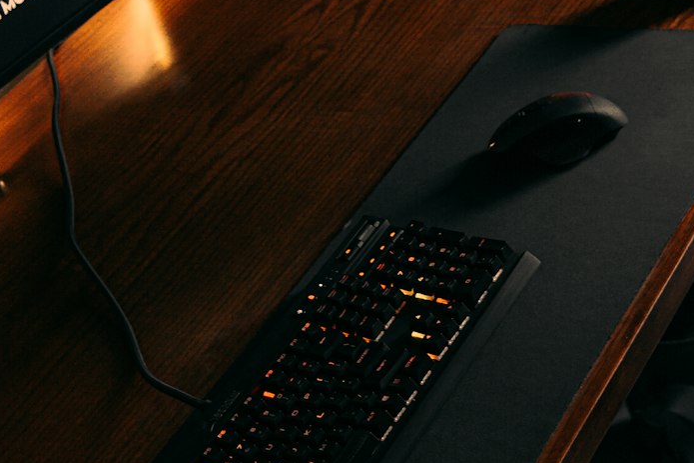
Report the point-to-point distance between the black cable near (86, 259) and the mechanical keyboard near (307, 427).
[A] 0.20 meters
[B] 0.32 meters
[B] 0.32 meters
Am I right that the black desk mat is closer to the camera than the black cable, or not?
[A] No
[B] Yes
[B] Yes
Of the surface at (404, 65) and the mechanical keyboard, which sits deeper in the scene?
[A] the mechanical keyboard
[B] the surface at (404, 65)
[B] the surface at (404, 65)
